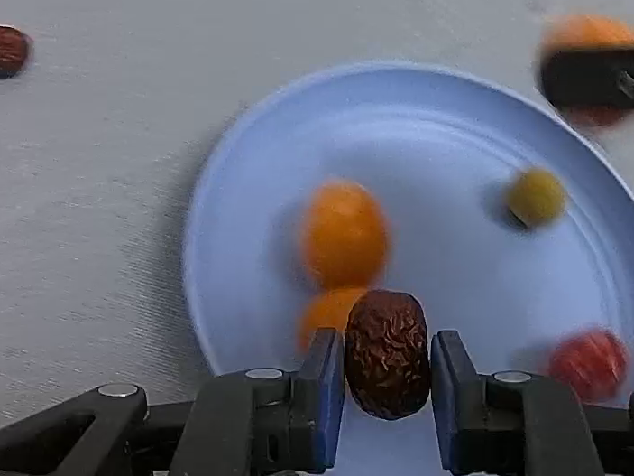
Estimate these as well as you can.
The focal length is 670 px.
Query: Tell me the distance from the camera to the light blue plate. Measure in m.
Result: 0.298 m
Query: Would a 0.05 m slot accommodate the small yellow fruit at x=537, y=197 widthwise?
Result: yes
